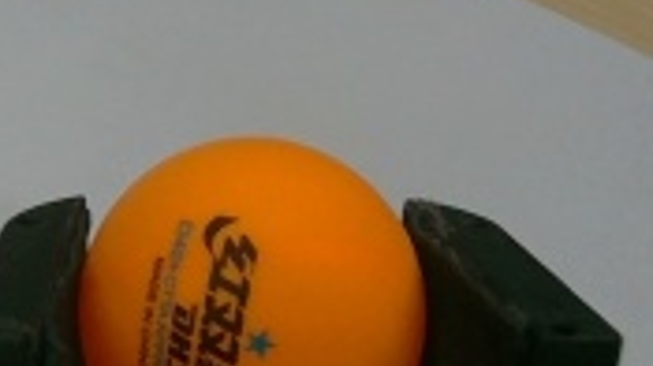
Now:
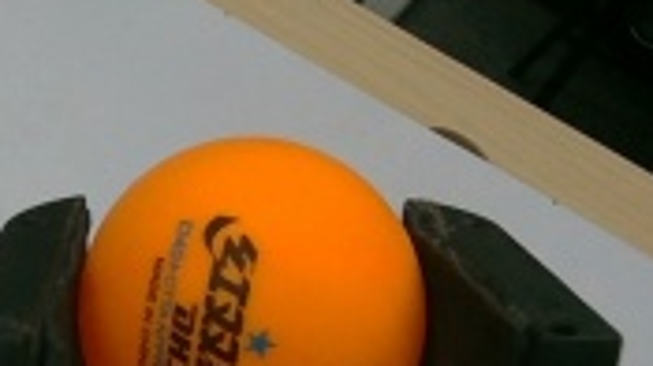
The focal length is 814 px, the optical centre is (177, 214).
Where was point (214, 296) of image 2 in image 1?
moved
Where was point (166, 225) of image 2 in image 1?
moved
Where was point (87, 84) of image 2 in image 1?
out of view
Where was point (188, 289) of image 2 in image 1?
moved
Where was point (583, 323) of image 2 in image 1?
on the gripper
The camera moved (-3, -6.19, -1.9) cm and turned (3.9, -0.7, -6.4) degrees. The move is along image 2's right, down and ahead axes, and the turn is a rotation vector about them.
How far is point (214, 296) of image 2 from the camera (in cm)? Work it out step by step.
Match in image 1: it moved, so can't triangulate
Depth ≈ 7.0 cm
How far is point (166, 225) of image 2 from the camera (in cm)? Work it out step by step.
Match in image 1: it moved, so can't triangulate
Depth ≈ 7.5 cm
